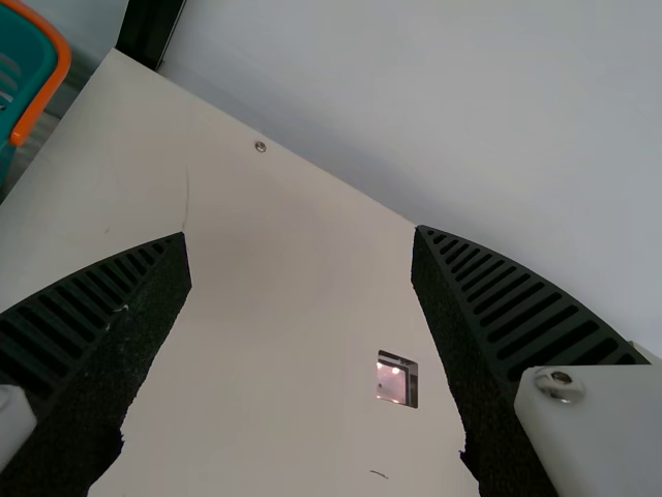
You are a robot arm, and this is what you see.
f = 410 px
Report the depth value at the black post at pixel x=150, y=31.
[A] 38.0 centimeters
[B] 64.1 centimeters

A

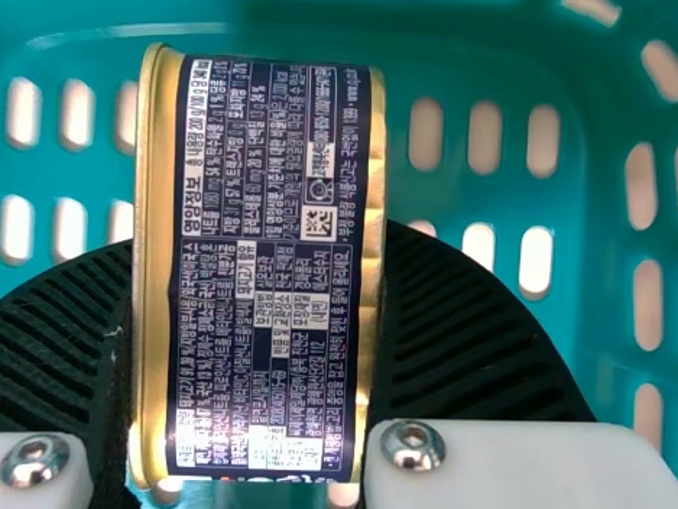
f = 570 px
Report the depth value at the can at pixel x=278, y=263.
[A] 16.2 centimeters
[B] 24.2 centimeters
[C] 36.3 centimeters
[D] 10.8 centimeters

D

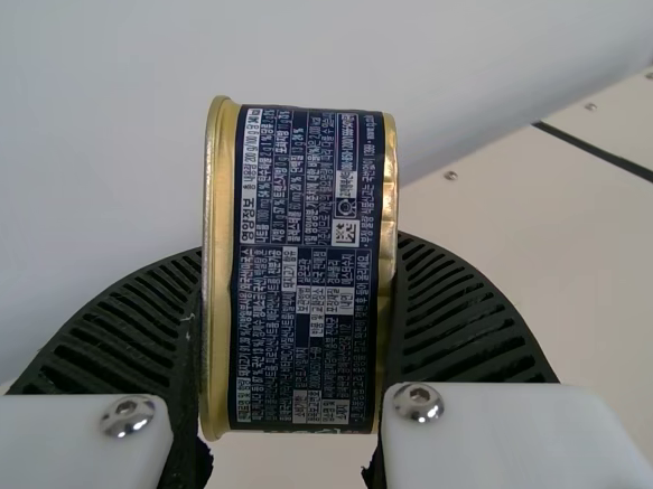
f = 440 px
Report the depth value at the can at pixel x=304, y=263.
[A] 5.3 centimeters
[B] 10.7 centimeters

B

